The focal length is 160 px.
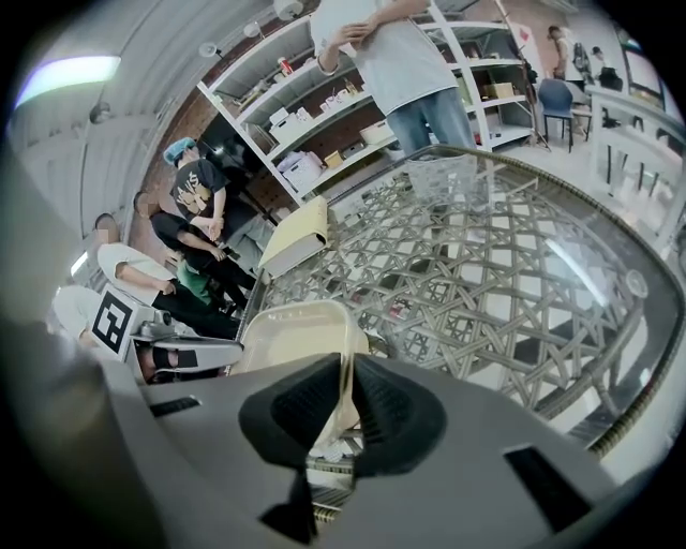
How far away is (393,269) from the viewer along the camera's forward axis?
0.201 m

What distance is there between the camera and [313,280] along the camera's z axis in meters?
0.279

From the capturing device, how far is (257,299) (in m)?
0.346

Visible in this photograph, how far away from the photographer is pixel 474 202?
0.615 ft

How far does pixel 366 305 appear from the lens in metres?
0.192

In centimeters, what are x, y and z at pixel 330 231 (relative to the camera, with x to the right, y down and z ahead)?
(-3.6, -10.1, 35.8)

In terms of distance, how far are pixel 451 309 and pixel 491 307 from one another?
0.036 meters

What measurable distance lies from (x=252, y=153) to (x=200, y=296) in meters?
1.557

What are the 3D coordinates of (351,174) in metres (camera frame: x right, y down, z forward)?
(0.055, -1.234, 1.783)

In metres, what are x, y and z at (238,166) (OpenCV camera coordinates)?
(-1.052, -1.057, 1.223)

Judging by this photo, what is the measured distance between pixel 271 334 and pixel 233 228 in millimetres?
1175

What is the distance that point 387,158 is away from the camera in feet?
5.039

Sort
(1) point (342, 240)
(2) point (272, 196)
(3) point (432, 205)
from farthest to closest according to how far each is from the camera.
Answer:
(2) point (272, 196) > (1) point (342, 240) > (3) point (432, 205)

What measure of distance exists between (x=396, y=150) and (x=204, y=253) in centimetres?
201.8

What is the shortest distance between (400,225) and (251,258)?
1261 millimetres

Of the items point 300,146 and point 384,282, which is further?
point 300,146

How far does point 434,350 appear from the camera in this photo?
124mm

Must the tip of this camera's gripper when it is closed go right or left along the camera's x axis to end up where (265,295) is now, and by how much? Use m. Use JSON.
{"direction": "left", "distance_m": 0.178}

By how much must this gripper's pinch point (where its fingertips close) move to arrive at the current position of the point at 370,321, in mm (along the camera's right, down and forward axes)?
(34, -1, 70)

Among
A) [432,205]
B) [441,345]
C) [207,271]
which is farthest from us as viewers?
[207,271]

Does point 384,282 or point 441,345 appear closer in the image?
point 441,345

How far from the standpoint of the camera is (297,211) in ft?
1.427

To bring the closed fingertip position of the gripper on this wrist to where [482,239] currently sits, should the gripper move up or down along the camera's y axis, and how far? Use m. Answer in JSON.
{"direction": "up", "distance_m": 0.094}

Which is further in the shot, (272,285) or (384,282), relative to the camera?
(272,285)

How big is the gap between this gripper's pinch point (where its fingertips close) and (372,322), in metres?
0.077

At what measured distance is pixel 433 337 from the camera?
0.131 meters

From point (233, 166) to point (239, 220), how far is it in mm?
771
